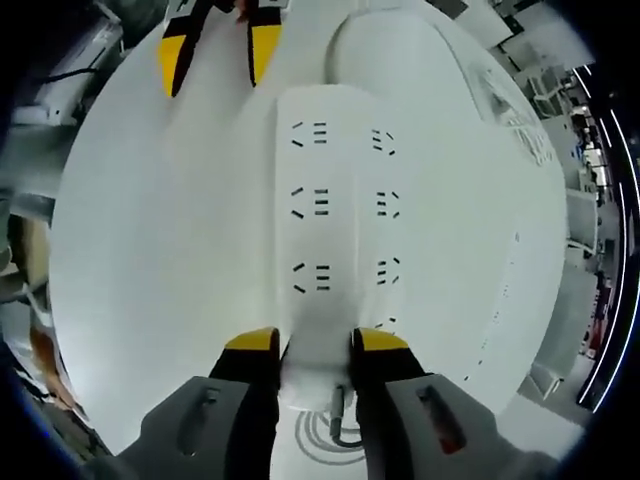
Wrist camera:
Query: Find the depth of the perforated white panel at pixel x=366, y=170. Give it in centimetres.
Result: 12.7 cm
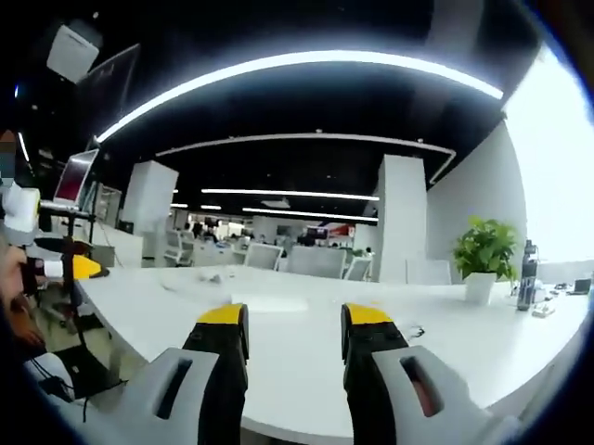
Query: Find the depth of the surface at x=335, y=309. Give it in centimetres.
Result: 56.6 cm
